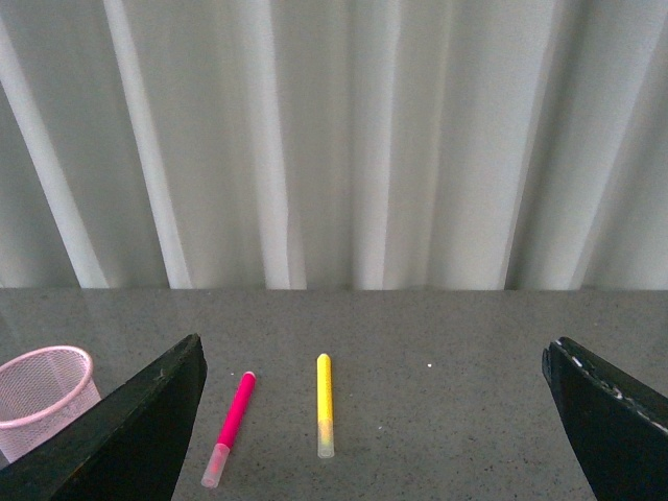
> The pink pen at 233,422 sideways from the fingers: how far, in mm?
110 left
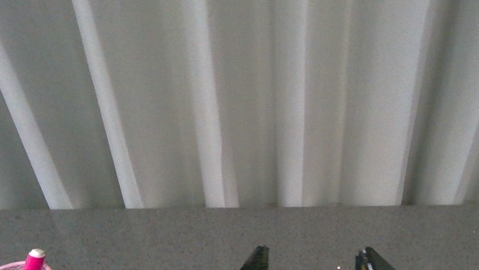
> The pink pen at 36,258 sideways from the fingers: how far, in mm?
230 left
